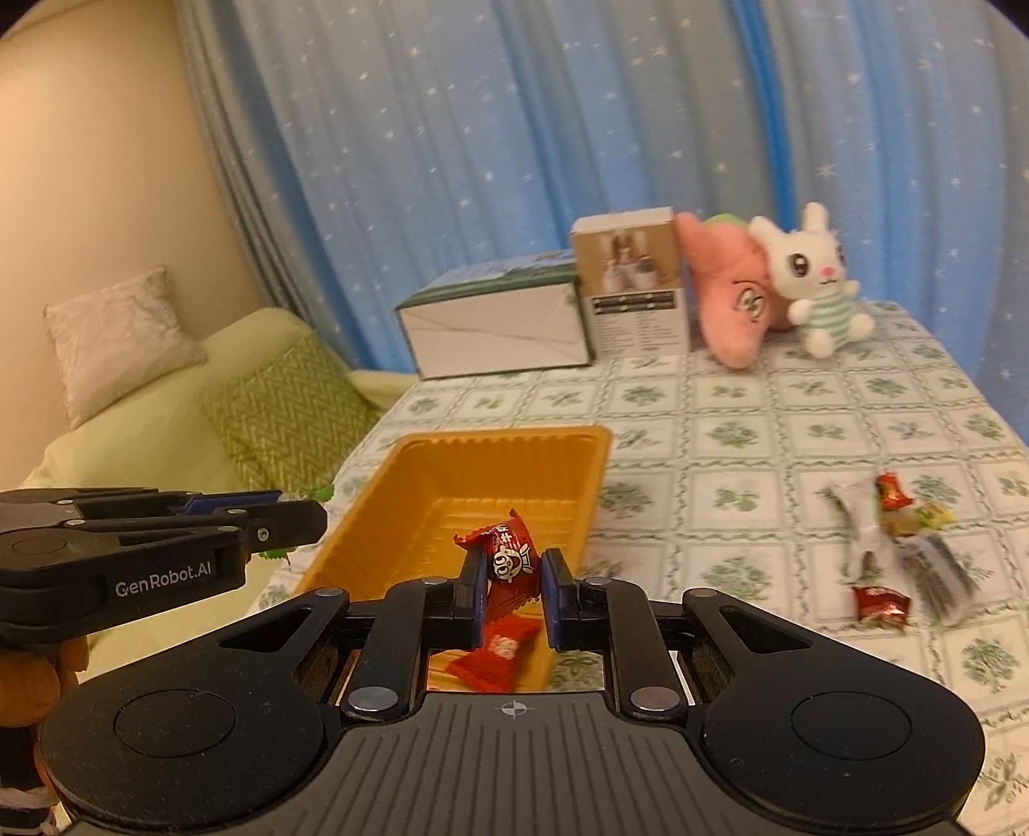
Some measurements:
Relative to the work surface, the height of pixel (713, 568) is 0 millimeters.
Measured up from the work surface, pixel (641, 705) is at 237 millimeters.
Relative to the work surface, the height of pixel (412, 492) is 28 millimeters.
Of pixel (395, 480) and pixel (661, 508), pixel (661, 508) is lower.
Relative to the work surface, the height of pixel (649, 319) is 50 millimeters.
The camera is 299 millimeters above the work surface.
